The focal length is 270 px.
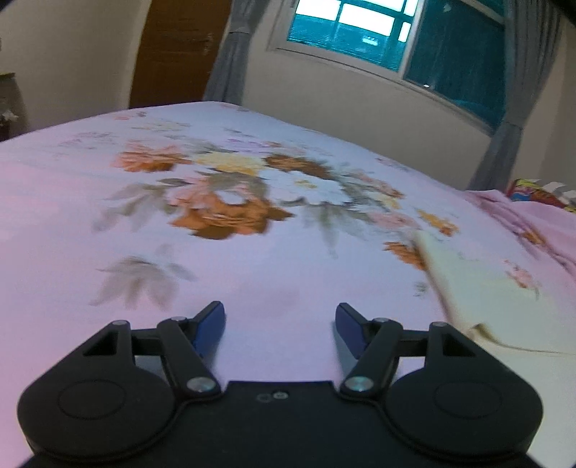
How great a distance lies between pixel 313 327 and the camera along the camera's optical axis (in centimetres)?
15.8

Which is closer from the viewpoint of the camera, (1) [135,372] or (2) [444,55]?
(1) [135,372]

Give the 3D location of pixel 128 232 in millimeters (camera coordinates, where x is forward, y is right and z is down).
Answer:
(183, -119, -9)

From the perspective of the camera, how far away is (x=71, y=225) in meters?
0.168

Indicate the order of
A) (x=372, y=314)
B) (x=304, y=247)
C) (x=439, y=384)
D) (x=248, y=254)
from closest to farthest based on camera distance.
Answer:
(x=439, y=384) < (x=372, y=314) < (x=248, y=254) < (x=304, y=247)

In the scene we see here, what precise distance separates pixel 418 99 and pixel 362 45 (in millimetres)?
508

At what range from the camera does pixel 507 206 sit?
26.37 inches

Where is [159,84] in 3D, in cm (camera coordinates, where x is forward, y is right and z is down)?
(161.2, -92.6, -120.9)

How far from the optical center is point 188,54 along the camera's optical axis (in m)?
1.468

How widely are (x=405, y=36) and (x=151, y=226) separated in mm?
1907

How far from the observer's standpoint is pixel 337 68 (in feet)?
4.478

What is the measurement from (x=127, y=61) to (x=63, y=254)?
2359 mm

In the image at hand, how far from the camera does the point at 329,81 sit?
1.415m

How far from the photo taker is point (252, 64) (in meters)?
1.462

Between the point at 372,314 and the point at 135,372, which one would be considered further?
the point at 372,314

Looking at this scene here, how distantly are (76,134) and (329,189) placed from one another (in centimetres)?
44.7

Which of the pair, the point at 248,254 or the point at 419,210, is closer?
the point at 248,254

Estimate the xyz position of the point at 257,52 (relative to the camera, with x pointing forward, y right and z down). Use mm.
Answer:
(1418, -155, -1246)

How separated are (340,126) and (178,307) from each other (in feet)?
5.348

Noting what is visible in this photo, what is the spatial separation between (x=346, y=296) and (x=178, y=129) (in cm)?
46.8

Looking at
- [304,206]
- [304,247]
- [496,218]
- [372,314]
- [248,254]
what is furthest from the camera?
[496,218]

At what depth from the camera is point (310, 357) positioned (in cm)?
13.8

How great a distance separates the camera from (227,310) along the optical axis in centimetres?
15.2
